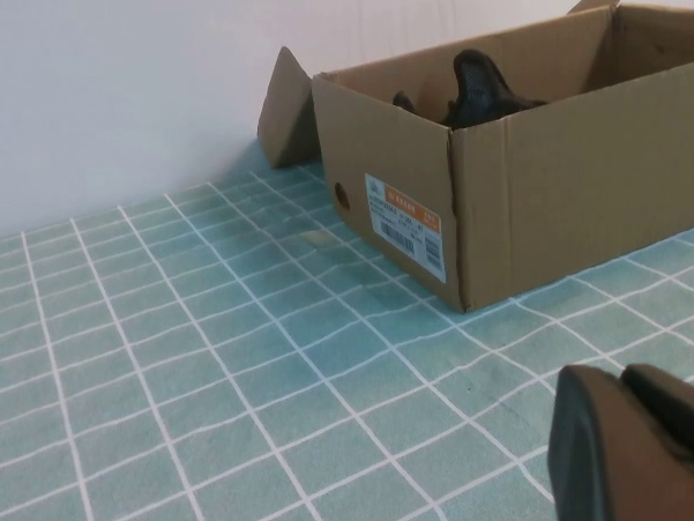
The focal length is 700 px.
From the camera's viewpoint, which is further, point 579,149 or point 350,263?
point 350,263

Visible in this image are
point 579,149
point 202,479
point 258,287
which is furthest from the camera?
point 258,287

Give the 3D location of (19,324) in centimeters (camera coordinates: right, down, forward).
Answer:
(-23.7, 4.6, 50.6)

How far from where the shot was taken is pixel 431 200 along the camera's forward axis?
0.42 metres

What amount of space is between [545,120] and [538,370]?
0.14m

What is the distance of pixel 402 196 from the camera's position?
46.3cm

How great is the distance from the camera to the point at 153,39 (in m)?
0.65

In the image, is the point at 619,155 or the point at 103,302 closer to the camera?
the point at 619,155

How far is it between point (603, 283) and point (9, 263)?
18.82 inches

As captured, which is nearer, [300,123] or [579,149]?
[579,149]

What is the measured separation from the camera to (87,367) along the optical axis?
44.5 cm

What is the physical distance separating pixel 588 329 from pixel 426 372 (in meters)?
0.10

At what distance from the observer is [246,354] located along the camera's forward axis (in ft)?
1.42

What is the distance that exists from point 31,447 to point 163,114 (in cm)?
38.6

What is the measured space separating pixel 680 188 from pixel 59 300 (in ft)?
1.49

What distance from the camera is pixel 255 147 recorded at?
0.74 metres

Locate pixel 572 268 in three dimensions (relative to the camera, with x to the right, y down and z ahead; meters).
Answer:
(0.148, 0.005, 0.461)

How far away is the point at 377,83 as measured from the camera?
0.59m

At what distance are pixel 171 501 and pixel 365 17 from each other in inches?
21.95

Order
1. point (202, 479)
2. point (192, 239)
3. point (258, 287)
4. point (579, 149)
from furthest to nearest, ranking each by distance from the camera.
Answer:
point (192, 239), point (258, 287), point (579, 149), point (202, 479)

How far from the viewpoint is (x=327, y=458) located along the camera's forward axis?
13.56 inches

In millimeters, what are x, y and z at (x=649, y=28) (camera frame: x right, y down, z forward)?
(268, -206, 629)

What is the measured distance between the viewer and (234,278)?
1.724ft
